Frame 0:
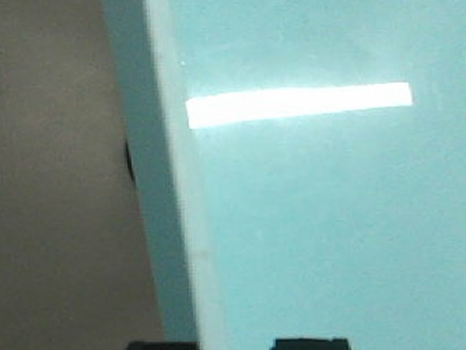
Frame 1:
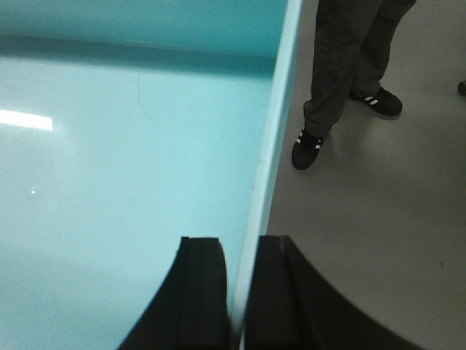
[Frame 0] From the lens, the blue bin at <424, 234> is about 20.9cm away.
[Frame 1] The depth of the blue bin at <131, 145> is 22.2cm.
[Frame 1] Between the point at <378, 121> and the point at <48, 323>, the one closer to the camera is the point at <48, 323>.
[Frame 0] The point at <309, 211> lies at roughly 20.1cm from the camera.
